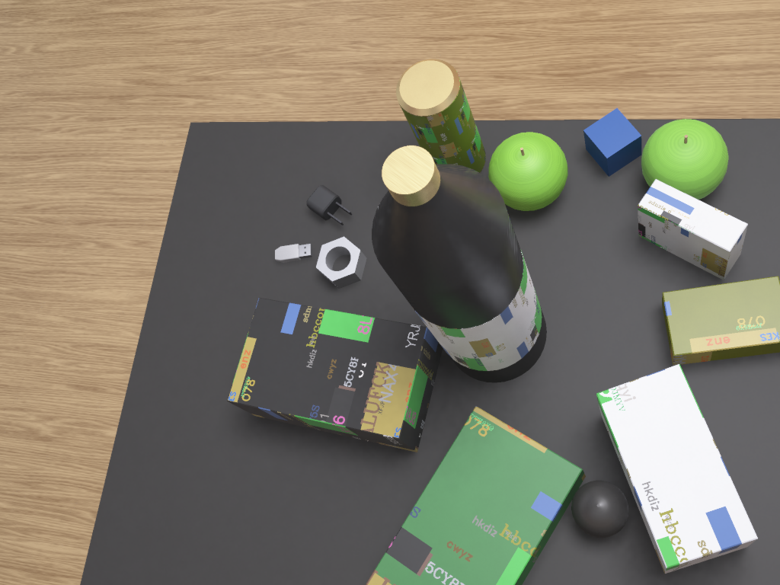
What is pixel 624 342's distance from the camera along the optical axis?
74.5cm

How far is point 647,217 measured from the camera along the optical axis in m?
0.725

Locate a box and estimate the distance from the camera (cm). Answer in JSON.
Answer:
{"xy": [675, 470], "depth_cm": 62.7}

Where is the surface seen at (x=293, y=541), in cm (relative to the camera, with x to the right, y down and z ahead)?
(-8.2, 21.2, 76.3)

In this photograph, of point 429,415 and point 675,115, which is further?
point 675,115

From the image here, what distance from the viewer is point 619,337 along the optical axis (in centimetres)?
74.8

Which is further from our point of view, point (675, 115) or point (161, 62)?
point (161, 62)

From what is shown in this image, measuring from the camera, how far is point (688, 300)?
71.2cm

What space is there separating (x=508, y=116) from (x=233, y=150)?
814mm

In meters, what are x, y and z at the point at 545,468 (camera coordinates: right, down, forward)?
(0.119, 0.135, 0.690)

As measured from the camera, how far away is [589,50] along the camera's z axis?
162.1 centimetres

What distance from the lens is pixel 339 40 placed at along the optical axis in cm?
177.8

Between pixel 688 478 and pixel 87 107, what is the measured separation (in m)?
1.615

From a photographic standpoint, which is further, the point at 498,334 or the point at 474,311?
the point at 498,334

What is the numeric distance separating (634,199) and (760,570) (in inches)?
12.50

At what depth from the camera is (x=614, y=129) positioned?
77.4cm

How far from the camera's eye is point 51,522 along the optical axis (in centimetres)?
159.0

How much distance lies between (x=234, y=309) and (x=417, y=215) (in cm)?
38.2
